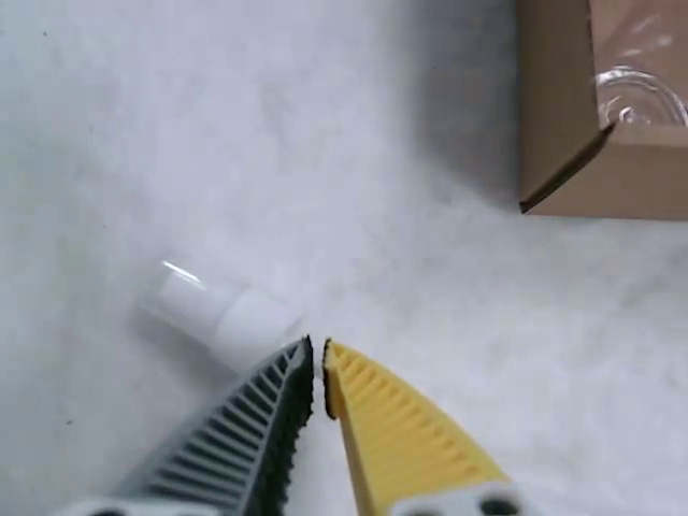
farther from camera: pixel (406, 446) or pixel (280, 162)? pixel (280, 162)
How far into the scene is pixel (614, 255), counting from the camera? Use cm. 15.5 cm
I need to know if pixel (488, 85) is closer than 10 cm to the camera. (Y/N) N
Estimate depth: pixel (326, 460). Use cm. 14.9 cm
